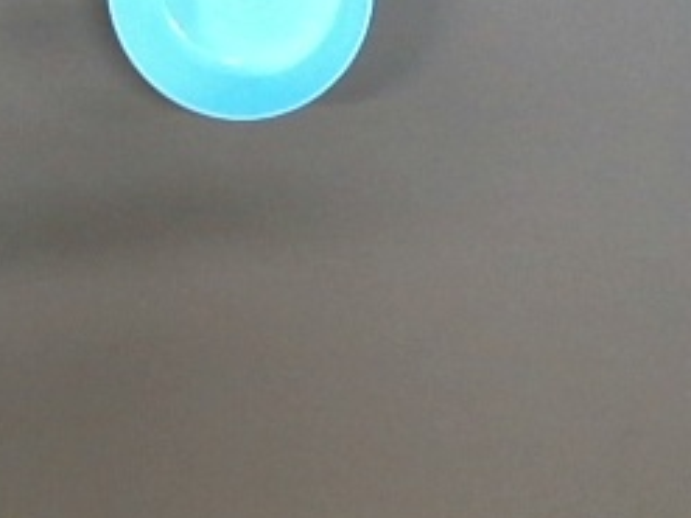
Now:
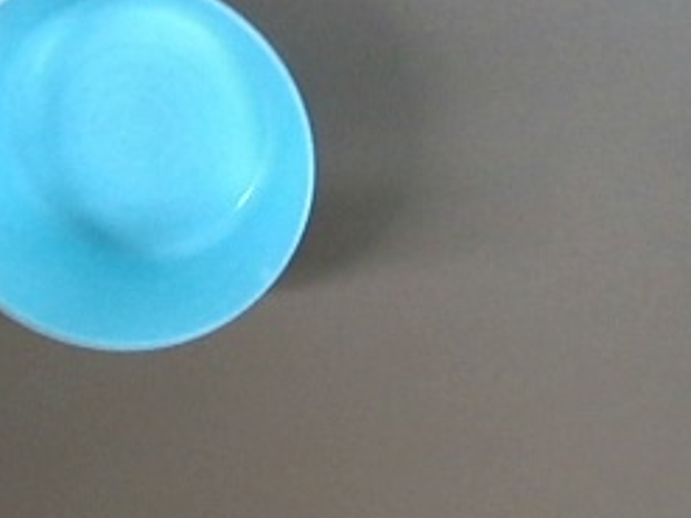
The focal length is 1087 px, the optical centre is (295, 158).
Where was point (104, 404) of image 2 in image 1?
[209, 190]
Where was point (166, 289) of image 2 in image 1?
[263, 96]
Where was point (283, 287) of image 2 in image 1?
[343, 104]
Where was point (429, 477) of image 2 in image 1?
[441, 252]
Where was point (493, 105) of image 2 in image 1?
out of view
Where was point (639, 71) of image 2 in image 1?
out of view
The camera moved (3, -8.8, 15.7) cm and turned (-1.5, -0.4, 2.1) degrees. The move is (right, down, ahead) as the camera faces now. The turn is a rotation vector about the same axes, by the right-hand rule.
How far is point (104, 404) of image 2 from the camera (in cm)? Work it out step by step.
In image 1: (209, 190)
Lens distortion: small
With the camera's turn undone = (209, 190) rotated by (1.5, 0.4, -2.1) degrees = (217, 165)
Parallax in y = 165 - 404 = -239 px
Pixels from centre = 165 - 158 = 7 px
Depth = (focal length · move down - pixels from centre · move ahead) / parallax = (1087 · (-8.8) - 7 · 15.7) / (-239) = (-9565.6 - 109.9) / (-239) = -9675.5 / (-239) = 40.5 cm
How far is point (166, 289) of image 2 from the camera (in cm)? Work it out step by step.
In image 1: (263, 96)
Lens distortion: small
With the camera's turn undone = (263, 96) rotated by (1.5, 0.4, -2.1) degrees = (268, 68)
Parallax in y = 68 - 289 = -221 px
Pixels from centre = 68 - 158 = -90 px
Depth = (focal length · move down - pixels from centre · move ahead) / parallax = (1087 · (-8.8) - (-90) · 15.7) / (-221) = (-9565.6 - (-1413)) / (-221) = -8152.6 / (-221) = 36.9 cm
